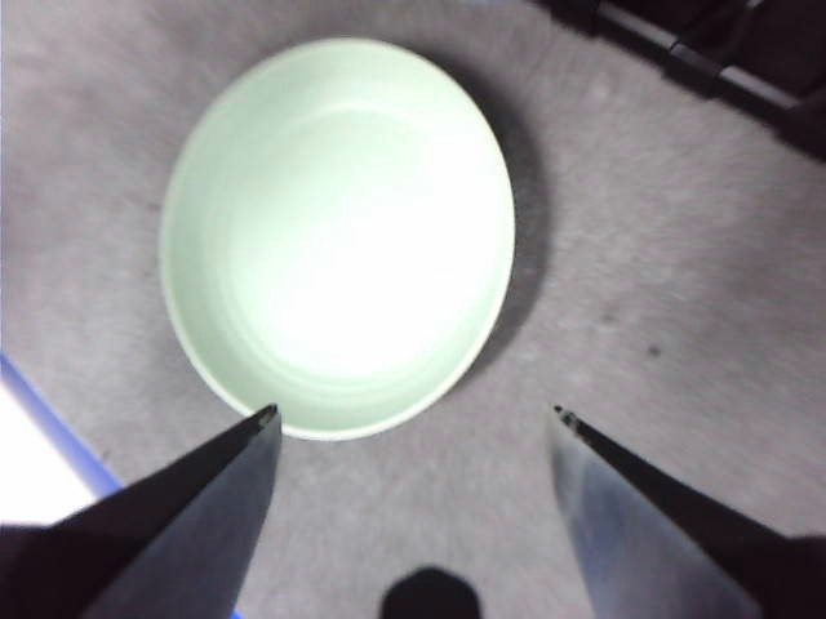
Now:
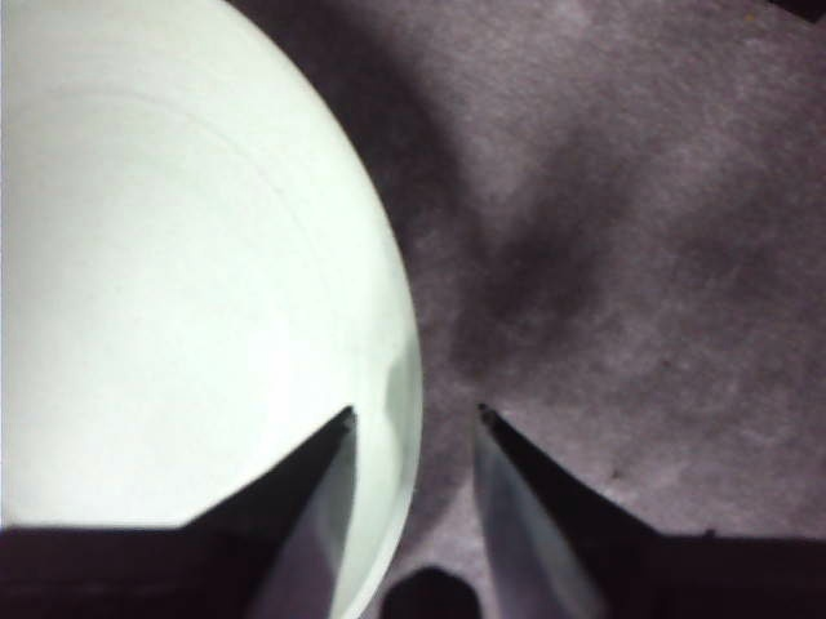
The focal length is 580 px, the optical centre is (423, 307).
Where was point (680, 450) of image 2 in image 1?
[640, 303]
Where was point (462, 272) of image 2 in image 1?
[536, 210]
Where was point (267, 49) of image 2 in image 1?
[462, 95]
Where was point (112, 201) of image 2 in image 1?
[358, 169]
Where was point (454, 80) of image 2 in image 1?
[541, 118]
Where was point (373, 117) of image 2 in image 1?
[499, 134]
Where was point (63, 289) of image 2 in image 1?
[320, 214]
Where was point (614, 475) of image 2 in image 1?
[605, 317]
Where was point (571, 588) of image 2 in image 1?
on the gripper
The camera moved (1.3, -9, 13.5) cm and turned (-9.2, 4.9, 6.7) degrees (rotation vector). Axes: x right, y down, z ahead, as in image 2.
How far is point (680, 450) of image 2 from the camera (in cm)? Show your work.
In image 1: (640, 303)
Lens distortion: small
Corrected for the turn = (640, 303) rotated by (9.2, -4.9, -6.7) degrees = (581, 188)
Disparity in y = 188 - 450 = -262 px
Pixels from centre = 188 - 307 = -119 px
Depth = (focal length * move down - pixels from centre * move ahead) / disparity = (580 * (-9) - (-119) * 13.5) / (-262) = (-5220 - (-1606.5)) / (-262) = -3613.5 / (-262) = 13.8 cm
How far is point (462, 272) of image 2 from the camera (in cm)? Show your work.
In image 1: (536, 210)
Lens distortion: small
Corrected for the turn = (536, 210) rotated by (9.2, -4.9, -6.7) degrees = (471, 103)
Disparity in y = 103 - 272 = -169 px
Pixels from centre = 103 - 307 = -204 px
Depth = (focal length * move down - pixels from centre * move ahead) / disparity = (580 * (-9) - (-204) * 13.5) / (-169) = (-5220 - (-2754)) / (-169) = -2466 / (-169) = 14.6 cm
